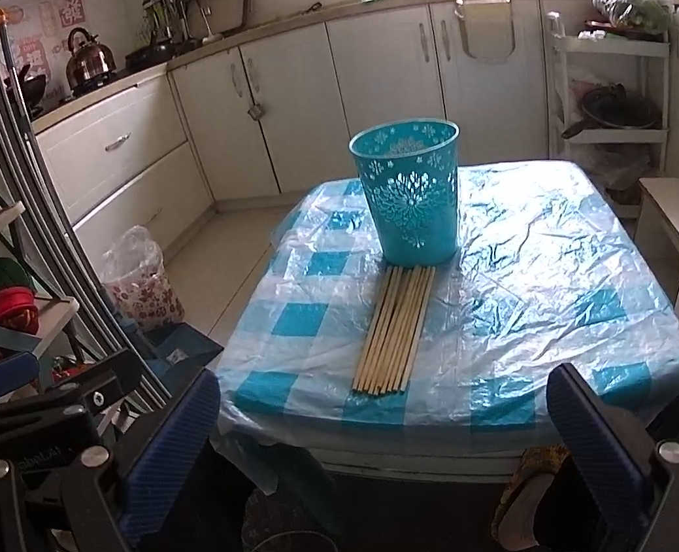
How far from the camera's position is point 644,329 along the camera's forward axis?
0.305 m

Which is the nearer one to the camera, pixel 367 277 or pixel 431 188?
pixel 431 188

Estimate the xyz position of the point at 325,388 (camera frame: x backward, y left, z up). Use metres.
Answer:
(-0.368, 0.015, -0.105)

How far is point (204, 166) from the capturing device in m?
1.741

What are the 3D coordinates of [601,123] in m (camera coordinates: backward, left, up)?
(-0.938, -0.761, 0.446)

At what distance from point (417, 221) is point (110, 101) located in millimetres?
1349

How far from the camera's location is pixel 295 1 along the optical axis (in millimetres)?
1626

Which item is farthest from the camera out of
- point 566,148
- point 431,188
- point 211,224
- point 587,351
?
point 211,224

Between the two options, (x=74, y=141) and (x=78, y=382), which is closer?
(x=78, y=382)

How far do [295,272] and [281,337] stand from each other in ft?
0.403

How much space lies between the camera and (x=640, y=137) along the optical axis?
0.896 metres

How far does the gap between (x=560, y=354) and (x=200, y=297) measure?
4.073 feet

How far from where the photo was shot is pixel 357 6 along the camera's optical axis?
3.761 ft

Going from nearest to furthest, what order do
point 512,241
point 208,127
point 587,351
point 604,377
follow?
point 604,377 < point 587,351 < point 512,241 < point 208,127

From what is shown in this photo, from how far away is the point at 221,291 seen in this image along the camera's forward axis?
53.64 inches

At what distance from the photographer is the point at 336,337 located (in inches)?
16.83

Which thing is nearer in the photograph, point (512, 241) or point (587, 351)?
point (587, 351)

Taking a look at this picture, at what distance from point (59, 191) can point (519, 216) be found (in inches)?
51.37

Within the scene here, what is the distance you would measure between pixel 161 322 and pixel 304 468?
0.868 metres

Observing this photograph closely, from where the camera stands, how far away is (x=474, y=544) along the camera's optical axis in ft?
1.769

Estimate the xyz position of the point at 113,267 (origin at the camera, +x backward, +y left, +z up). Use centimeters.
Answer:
(-109.2, 69.4, 2.0)

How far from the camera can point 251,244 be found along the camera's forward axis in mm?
1561

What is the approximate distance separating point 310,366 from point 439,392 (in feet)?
0.437
